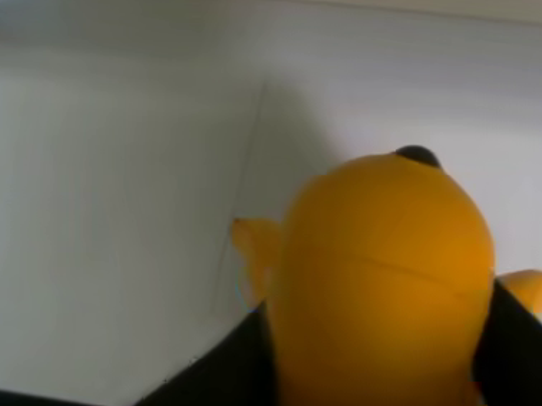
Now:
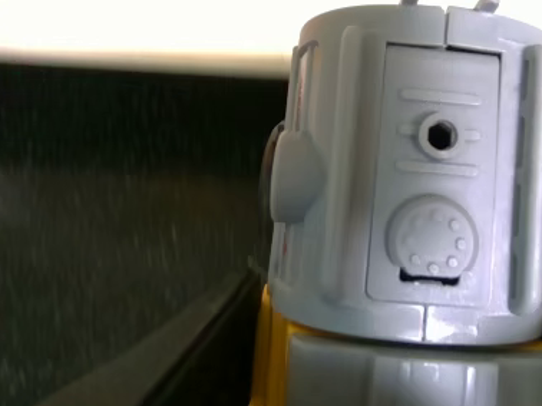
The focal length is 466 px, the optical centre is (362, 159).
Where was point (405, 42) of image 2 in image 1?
out of view
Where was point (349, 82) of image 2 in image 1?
out of view
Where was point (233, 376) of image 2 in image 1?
on the gripper
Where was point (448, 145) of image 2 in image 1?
out of view
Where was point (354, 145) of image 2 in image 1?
out of view
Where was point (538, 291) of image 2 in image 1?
moved
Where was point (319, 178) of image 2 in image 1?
out of view
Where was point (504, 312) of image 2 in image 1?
moved
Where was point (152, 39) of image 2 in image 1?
out of view
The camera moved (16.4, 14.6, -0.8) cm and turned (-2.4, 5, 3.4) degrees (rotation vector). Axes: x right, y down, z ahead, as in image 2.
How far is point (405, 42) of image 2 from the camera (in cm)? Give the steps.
Same point in image 1: out of view, so can't triangulate
Depth by eye ≈ 7.8 cm
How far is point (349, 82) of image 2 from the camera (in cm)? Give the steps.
Same point in image 1: out of view, so can't triangulate
Depth by eye ≈ 7.7 cm
